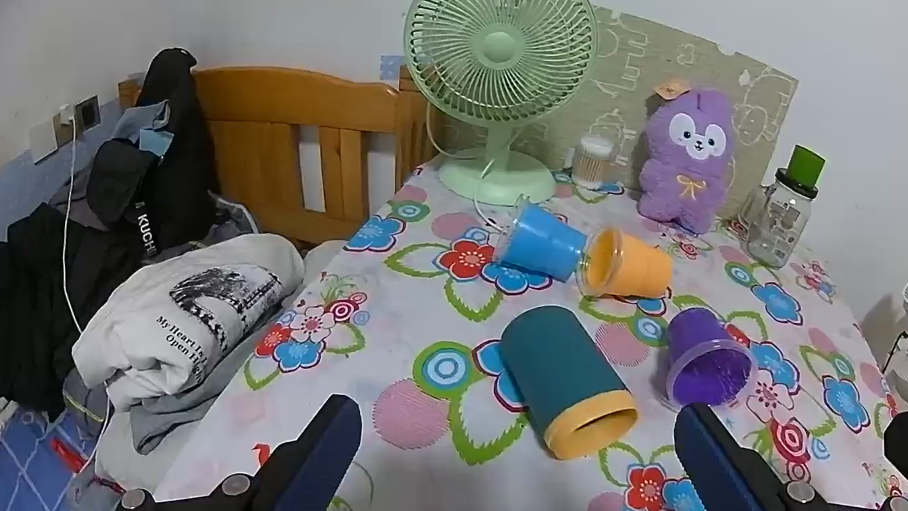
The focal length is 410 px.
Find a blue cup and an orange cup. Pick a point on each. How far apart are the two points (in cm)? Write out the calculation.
Blue cup: pixel (542, 244), depth ~ 40.4 cm
Orange cup: pixel (617, 262), depth ~ 37.9 cm
Offset across the image ~ 7.1 cm
Depth offset = 40.4 - 37.9 = 2.5 cm
Distance = sqrt(offset across the image**2 + depth offset**2) = sqrt(7.1**2 + 2.5**2) = 7.5 cm
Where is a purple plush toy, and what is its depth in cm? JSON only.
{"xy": [691, 132], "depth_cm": 53.1}
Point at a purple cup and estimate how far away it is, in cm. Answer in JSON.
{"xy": [710, 368], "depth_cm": 33.9}
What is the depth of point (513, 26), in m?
0.38
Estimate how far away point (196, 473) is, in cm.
19.8
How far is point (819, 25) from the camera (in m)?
0.43
